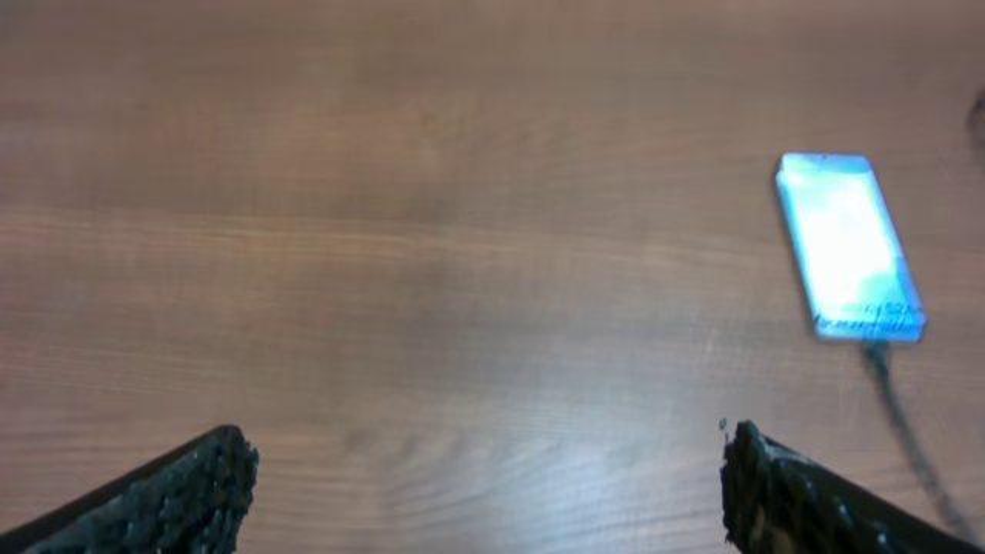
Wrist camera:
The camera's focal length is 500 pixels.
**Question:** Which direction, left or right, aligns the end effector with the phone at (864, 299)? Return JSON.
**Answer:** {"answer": "right"}

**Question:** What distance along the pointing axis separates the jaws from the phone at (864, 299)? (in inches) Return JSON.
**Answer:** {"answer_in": 9.8}

